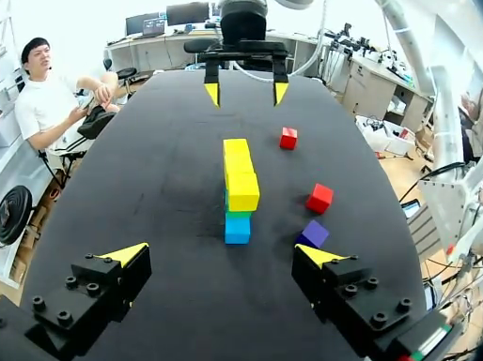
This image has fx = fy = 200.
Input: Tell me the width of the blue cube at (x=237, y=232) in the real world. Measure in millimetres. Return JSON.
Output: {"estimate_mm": 31}
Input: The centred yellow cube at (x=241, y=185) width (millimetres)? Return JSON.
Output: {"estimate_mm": 32}
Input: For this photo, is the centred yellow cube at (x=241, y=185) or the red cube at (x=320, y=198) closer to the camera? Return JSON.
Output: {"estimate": "centred yellow cube"}
